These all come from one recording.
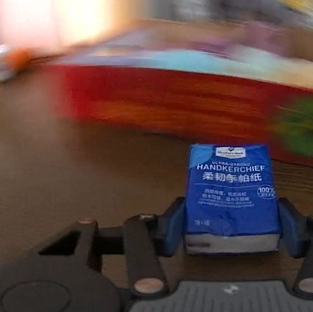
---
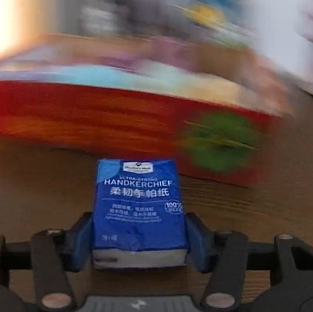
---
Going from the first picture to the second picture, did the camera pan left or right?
right
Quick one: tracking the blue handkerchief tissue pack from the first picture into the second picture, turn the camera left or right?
left
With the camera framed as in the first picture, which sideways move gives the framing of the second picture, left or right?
right
